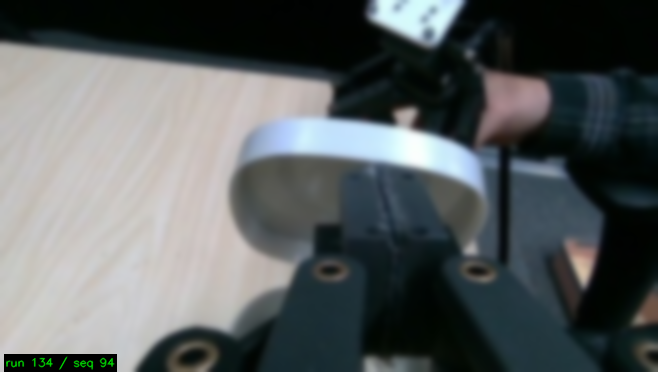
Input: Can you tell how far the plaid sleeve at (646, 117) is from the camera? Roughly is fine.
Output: 32 centimetres
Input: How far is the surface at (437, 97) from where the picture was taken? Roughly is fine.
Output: 27 centimetres
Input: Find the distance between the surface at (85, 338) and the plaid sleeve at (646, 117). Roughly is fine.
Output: 40 centimetres
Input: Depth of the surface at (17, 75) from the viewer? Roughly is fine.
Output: 42 centimetres
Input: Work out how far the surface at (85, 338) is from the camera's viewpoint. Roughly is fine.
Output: 25 centimetres
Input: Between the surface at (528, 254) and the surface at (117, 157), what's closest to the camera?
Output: the surface at (117, 157)
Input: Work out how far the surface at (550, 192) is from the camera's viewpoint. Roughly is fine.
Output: 135 centimetres
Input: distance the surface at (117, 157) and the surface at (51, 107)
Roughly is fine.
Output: 10 centimetres
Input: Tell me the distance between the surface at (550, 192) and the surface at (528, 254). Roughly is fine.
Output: 29 centimetres
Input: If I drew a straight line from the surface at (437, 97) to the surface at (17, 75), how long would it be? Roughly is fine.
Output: 40 centimetres
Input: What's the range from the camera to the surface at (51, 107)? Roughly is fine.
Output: 39 centimetres
